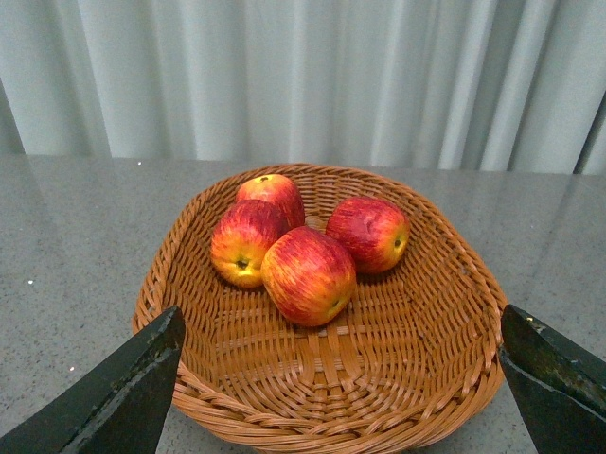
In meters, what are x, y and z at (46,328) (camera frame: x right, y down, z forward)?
(-0.204, 0.077, 0.299)

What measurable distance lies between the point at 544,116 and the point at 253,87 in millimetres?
486

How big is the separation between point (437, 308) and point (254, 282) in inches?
5.78

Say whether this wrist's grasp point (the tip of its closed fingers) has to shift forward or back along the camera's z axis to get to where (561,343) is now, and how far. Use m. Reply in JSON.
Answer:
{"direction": "back", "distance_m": 0.021}

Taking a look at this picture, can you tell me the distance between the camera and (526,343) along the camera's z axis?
86mm

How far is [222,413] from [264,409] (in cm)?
7.0

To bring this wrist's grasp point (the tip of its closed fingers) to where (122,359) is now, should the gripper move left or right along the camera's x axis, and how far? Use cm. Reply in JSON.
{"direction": "left", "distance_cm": 4.5}

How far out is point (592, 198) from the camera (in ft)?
1.834

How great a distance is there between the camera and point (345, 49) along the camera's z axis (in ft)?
1.952

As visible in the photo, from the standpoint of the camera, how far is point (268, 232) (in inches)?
11.88

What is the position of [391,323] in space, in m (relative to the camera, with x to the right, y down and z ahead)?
(0.070, 0.071, 0.298)

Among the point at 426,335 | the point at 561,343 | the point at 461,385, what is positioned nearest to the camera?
the point at 561,343

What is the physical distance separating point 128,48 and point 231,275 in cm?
47.1

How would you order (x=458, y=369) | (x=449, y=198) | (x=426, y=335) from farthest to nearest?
(x=449, y=198), (x=426, y=335), (x=458, y=369)

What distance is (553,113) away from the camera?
24.12 inches

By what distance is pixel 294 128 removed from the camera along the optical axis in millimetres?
622

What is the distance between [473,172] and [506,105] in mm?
115

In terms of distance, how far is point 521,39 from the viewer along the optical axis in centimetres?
55.5

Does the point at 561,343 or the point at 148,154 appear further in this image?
the point at 148,154

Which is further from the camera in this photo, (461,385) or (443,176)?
(443,176)

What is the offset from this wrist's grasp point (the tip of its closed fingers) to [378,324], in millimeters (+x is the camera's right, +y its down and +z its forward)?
(50, 51, 194)

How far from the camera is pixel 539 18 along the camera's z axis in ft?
1.761

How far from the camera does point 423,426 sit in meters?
0.166

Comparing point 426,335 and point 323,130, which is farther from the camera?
point 323,130

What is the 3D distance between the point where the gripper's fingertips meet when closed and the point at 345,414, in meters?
0.154

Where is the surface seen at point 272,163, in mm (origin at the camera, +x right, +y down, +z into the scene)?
(-55, -125, 680)

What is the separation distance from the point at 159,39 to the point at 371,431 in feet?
2.101
